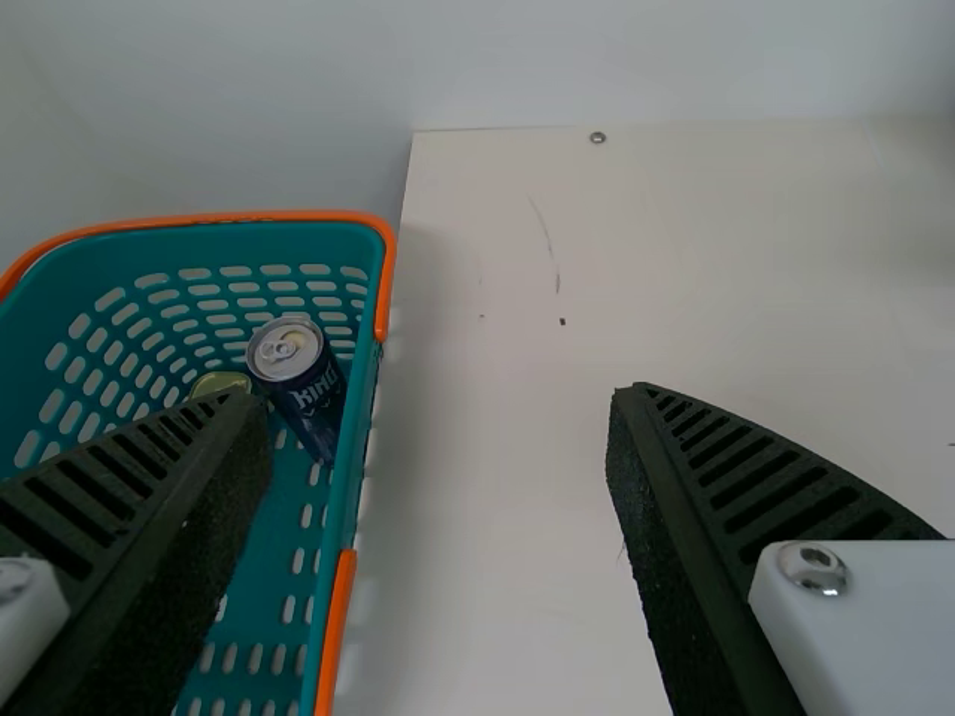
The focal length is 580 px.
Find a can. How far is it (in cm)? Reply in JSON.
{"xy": [290, 358], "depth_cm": 40.0}
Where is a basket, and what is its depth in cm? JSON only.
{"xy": [117, 312], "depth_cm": 46.8}
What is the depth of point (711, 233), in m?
0.454
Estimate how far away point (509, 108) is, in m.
0.524
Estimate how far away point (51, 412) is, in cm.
40.9
